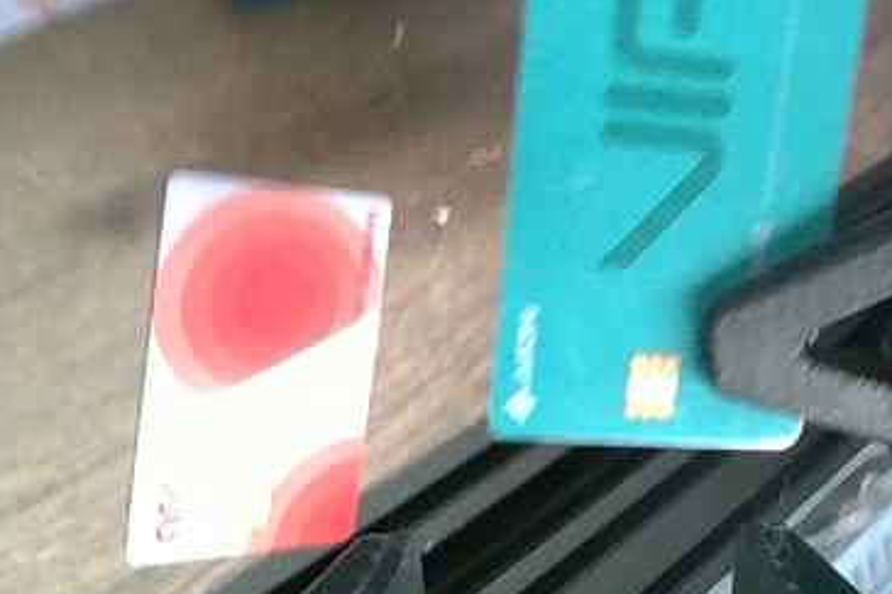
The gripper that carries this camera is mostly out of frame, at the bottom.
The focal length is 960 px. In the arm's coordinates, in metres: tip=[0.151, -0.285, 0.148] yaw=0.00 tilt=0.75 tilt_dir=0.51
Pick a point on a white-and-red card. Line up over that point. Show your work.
White-and-red card: pixel (267, 284)
Spot straight below the gripper: (158, 353)
Offset right in the image ≈ 0.025 m
Offset up in the image ≈ 0.013 m
Image right, in the arm's axes = (cos(yaw), sin(yaw)) = (cos(0.00), sin(0.00)) = (1.000, 0.000)
Image up, in the arm's axes = (-sin(yaw), cos(yaw)) = (0.000, 1.000)
Move = offset right × image right + offset up × image up = 0.025 × (1.000, 0.000) + 0.013 × (0.000, 1.000) = (0.025, 0.013) m
Target = tip + move = (0.151, -0.285) + (0.025, 0.013) = (0.176, -0.272) m
Length of the move = √(0.025² + 0.013²) = 0.028 m
Lined up before moving (within 0.02 m)? 0.028 ≥ 0.02, so no
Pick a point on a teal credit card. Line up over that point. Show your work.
Teal credit card: pixel (692, 40)
Spot straight below the gripper: (158, 353)
Offset right in the image ≈ 0.053 m
Offset up in the image ≈ 0.060 m
Image right, in the arm's axes = (cos(yaw), sin(yaw)) = (cos(0.00), sin(0.00)) = (1.000, 0.000)
Image up, in the arm's axes = (-sin(yaw), cos(yaw)) = (0.000, 1.000)
Move = offset right × image right + offset up × image up = 0.053 × (1.000, 0.000) + 0.060 × (0.000, 1.000) = (0.053, 0.060) m
Target = tip + move = (0.151, -0.285) + (0.053, 0.060) = (0.204, -0.225) m
Length of the move = √(0.053² + 0.060²) = 0.080 m
Lined up before moving (within 0.02 m)? 0.080 ≥ 0.02, so no
